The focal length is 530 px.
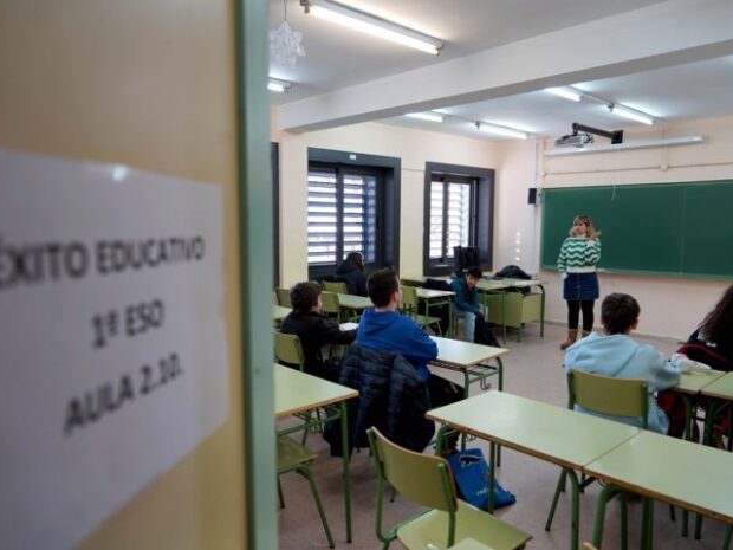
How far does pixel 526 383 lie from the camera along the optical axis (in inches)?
193

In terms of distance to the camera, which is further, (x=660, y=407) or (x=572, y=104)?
(x=572, y=104)

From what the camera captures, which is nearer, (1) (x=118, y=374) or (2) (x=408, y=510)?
(1) (x=118, y=374)

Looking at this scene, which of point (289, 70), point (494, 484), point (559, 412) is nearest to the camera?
point (559, 412)

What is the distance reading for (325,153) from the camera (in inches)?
252

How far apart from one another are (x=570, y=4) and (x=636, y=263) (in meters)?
4.74

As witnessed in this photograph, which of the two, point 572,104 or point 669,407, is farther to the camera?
point 572,104

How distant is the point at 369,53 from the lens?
4.16m

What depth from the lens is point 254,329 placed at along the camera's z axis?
0.66m

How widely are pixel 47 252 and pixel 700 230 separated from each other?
299 inches

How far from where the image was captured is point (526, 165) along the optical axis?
823 cm

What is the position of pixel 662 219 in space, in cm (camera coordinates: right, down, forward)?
(380, -71, 686)

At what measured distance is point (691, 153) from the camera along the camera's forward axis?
21.9ft

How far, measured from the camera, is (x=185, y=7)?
55 cm

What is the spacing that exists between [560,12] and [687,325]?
16.8 feet

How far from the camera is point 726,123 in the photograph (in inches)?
254

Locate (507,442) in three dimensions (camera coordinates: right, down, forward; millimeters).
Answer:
(500, 595, 1888)

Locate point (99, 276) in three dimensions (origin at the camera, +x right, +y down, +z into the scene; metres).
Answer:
(-0.21, 0.00, 0.42)

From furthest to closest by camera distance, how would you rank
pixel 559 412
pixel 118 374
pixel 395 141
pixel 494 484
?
pixel 395 141
pixel 494 484
pixel 559 412
pixel 118 374

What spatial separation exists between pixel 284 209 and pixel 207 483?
5526 mm

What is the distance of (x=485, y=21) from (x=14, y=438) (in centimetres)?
379

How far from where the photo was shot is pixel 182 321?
1.75 ft

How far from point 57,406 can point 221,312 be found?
0.78 feet
